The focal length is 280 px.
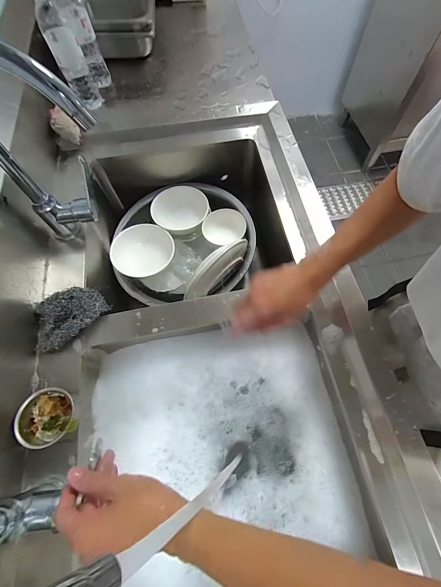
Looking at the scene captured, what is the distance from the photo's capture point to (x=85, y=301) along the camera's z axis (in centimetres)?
48.5

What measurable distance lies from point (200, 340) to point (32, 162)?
582 mm

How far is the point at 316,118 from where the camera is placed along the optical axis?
5.793 feet

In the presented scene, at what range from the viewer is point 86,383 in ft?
1.651

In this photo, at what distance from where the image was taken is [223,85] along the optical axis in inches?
28.90

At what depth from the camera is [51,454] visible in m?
0.428

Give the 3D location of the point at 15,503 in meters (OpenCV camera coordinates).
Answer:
(-0.226, 0.232, 0.337)

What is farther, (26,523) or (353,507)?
(353,507)

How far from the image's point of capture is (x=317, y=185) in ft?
5.302

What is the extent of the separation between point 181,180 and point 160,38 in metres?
0.428

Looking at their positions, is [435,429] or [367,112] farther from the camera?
[367,112]

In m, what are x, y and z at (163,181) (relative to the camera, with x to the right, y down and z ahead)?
(-0.156, -0.318, 0.772)

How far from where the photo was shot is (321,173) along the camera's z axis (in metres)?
1.619

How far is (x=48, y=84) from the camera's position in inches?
11.13

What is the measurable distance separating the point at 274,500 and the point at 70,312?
45.2cm

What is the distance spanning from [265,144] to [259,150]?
20mm

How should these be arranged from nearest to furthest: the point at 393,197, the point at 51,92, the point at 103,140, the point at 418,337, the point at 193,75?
1. the point at 51,92
2. the point at 393,197
3. the point at 418,337
4. the point at 103,140
5. the point at 193,75

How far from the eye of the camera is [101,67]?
708mm

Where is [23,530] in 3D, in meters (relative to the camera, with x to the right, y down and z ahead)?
(-0.216, 0.261, 0.337)

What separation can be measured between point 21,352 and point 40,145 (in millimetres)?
466

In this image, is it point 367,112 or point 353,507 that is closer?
point 353,507

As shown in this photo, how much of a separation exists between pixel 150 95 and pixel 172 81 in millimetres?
75

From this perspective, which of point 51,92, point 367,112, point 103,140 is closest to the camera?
point 51,92
